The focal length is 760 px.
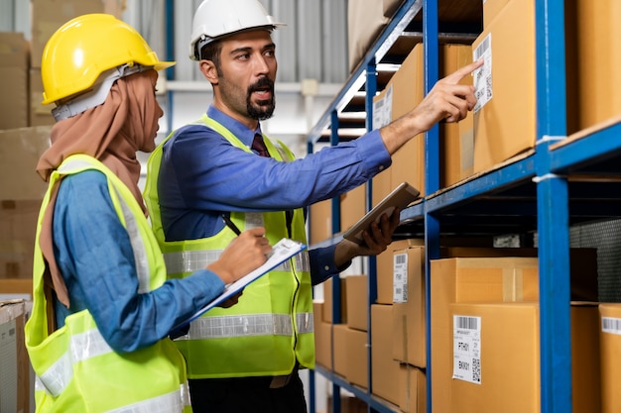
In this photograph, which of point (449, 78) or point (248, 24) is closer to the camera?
point (449, 78)

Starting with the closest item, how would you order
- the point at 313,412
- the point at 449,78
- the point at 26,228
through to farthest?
the point at 449,78, the point at 26,228, the point at 313,412

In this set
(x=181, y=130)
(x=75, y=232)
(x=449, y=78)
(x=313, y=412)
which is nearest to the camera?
(x=75, y=232)

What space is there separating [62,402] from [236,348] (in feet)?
2.53

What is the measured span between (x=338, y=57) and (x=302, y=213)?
5611 mm

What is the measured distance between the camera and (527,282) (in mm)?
2213

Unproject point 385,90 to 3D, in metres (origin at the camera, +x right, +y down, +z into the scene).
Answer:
(0.33, -0.51, 3.33)

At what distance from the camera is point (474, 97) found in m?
2.15

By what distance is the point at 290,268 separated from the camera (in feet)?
8.35

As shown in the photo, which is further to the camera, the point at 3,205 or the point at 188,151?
the point at 3,205

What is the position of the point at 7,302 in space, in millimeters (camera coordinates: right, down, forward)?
(-1242, 394, 3119)

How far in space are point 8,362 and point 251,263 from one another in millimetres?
1684

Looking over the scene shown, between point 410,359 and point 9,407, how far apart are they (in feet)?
5.17

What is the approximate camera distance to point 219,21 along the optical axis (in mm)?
2676

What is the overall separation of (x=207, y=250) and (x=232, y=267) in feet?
2.01

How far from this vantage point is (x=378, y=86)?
4305mm

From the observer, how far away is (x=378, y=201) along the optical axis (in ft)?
11.6

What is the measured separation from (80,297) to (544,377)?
41.7 inches

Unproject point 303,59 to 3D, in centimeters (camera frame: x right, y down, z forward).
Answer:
(-8, -157, 812)

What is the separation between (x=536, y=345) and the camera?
1724 millimetres

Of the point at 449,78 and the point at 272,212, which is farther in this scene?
the point at 272,212

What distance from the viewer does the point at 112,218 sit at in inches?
66.9

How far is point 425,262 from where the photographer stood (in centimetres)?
272
